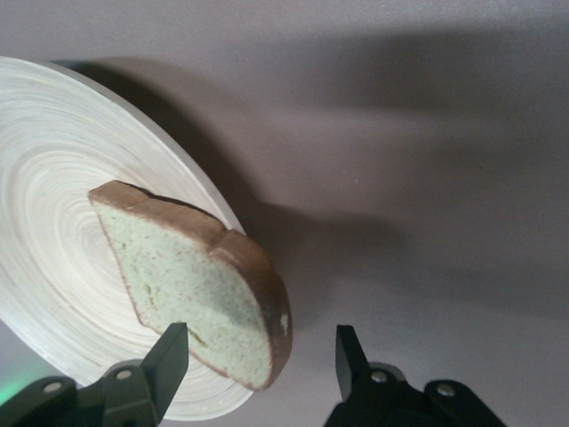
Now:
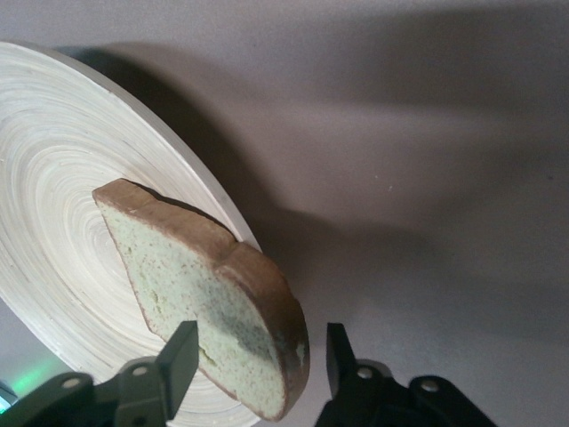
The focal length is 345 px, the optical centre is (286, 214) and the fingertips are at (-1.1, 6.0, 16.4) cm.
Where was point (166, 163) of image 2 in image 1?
[161, 163]
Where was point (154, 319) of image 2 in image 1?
[146, 312]
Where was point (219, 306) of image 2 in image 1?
[211, 286]
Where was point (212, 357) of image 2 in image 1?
[204, 338]
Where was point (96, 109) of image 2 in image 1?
[95, 117]
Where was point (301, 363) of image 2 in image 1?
[285, 332]
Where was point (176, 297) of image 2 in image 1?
[170, 285]
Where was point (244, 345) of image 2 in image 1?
[234, 321]
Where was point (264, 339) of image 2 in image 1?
[253, 311]
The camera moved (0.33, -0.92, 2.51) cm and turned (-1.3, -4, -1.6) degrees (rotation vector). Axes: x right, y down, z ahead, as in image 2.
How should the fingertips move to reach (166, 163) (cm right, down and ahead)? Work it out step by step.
In image 1: (161, 163)
Lens distortion: small
Without the rotation = (161, 163) rotated by (1.3, 4, 1.6) degrees = (189, 153)
Disparity in x = 189 - 166 = 23 px
Pixels from centre = 189 - 286 = -97 px
Depth = (focal length * move right - pixels from centre * move ahead) / disparity = (345 * 0.33 - (-97) * 2.51) / 23 = (113.85 - (-243.47)) / 23 = 357.32 / 23 = 15.5 cm
Right of the camera = (x - centre x) * depth / focal length = (166 - 286) * 15.5 / 345 = -5.4 cm
Down from the camera = (y - centre y) * depth / focal length = (163 - 214) * 15.5 / 345 = -2.3 cm
From the fingertips = (right, down, depth) - fingertips = (-5.4, -2.3, 15.5) - (-1.1, 6.0, 16.4) = (-4.3, -8.3, -0.9) cm
If I closed now, would that point be between the fingertips? no
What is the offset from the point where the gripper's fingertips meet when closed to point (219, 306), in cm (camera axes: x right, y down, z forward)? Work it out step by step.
In image 1: (211, 286)
Lens distortion: small
Without the rotation = (211, 286) rotated by (1.3, 4, 1.6) degrees = (234, 275)
Disparity in y = 275 - 306 = -31 px
Pixels from centre = 275 - 214 = 61 px
Depth = (focal length * move down - pixels from centre * move ahead) / disparity = (345 * (-0.92) - 61 * 2.51) / (-31) = (-317.4 - 153.11) / (-31) = -470.51 / (-31) = 15.2 cm
Right of the camera = (x - centre x) * depth / focal length = (219 - 286) * 15.2 / 345 = -3.0 cm
Down from the camera = (y - centre y) * depth / focal length = (306 - 214) * 15.2 / 345 = 4.1 cm
From the fingertips = (right, down, depth) - fingertips = (-3.0, 4.1, 15.2) - (-1.1, 6.0, 16.4) = (-1.9, -1.9, -1.2) cm
If I closed now, would that point be between the fingertips? no
